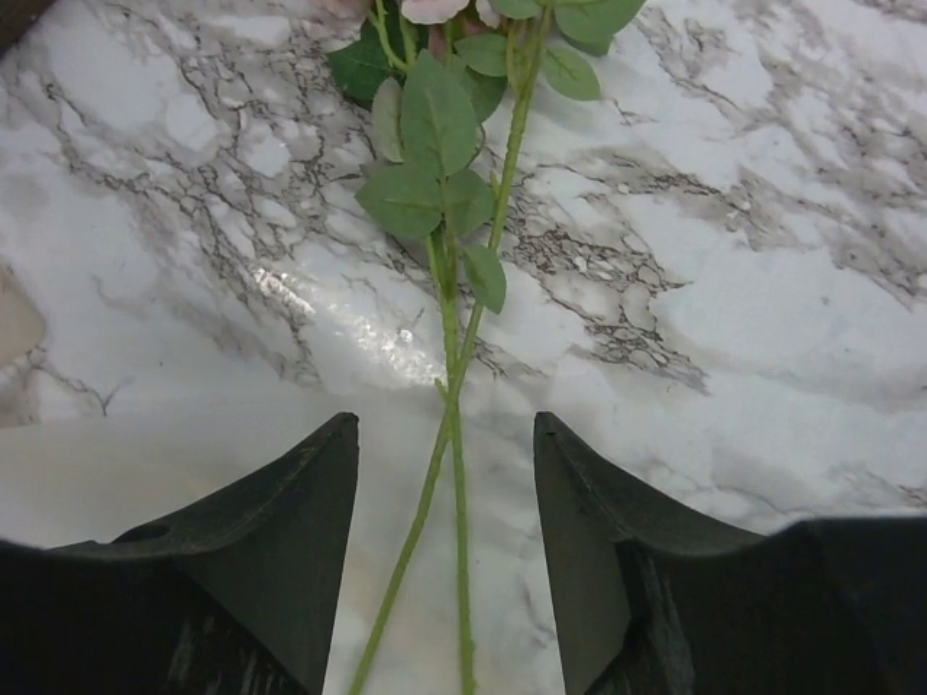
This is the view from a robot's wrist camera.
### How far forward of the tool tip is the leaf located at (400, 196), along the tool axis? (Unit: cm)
The leaf located at (400, 196): 13.5 centimetres.

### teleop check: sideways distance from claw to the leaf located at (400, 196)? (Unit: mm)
Roughly 23 millimetres left.

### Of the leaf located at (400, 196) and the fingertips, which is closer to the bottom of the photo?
The fingertips are nearer the bottom of the photo than the leaf located at (400, 196).

